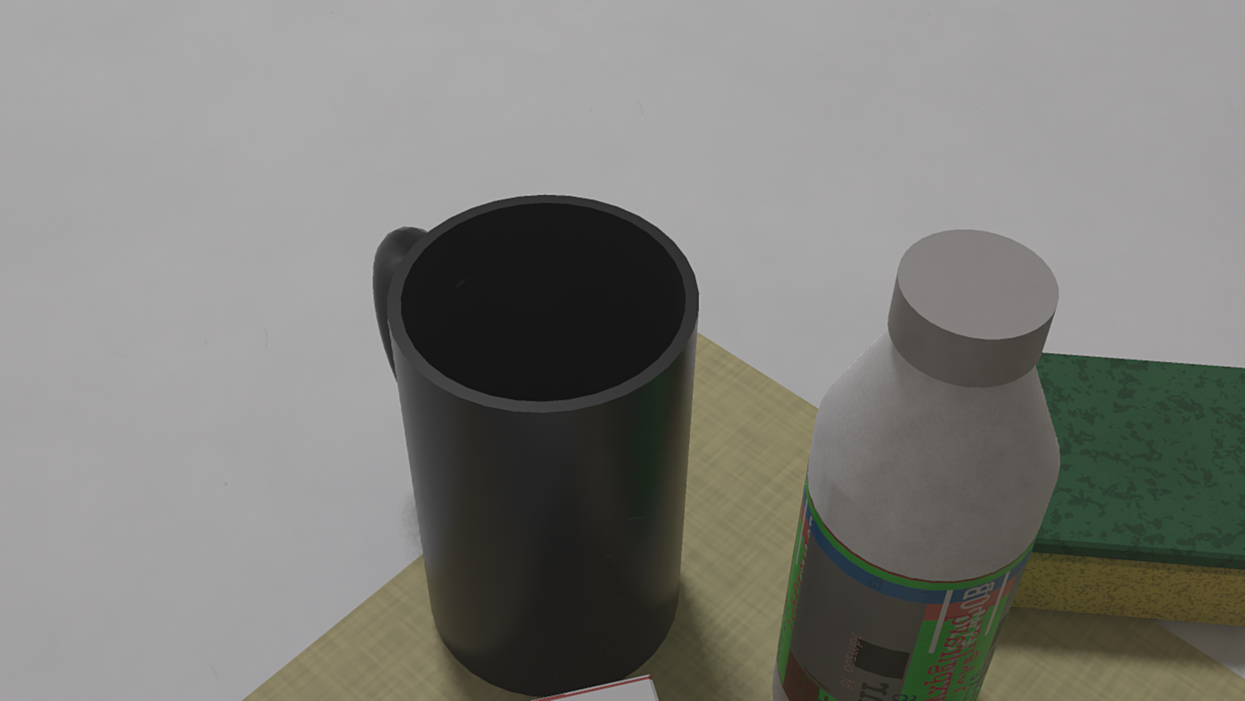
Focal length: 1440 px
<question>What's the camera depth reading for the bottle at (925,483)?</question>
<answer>~0.282 meters</answer>
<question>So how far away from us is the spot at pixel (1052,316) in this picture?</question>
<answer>~0.265 meters</answer>
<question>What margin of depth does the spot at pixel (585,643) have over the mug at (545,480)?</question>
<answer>~0.049 meters</answer>
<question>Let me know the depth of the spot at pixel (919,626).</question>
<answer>~0.309 meters</answer>
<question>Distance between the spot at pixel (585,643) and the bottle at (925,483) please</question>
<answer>~0.115 meters</answer>
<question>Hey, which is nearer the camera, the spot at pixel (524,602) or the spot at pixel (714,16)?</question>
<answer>The spot at pixel (524,602)</answer>
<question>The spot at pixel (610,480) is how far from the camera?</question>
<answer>~0.317 meters</answer>
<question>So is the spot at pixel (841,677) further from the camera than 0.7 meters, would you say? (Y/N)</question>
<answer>N</answer>
